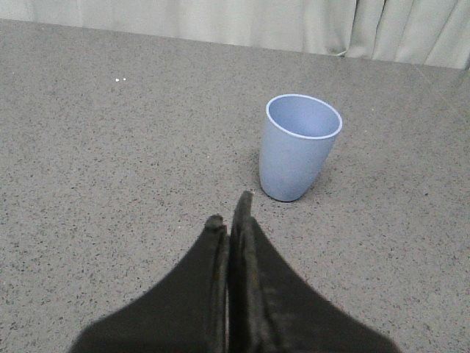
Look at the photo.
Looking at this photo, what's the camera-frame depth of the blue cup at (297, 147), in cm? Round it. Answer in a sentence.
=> The z-distance from the camera to the blue cup at (297, 147) is 35 centimeters.
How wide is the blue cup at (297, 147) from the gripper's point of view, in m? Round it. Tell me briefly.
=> The blue cup at (297, 147) is roughly 0.07 meters across.
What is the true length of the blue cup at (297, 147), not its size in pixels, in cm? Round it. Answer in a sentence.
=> The estimate for the length of the blue cup at (297, 147) is 12 centimeters.
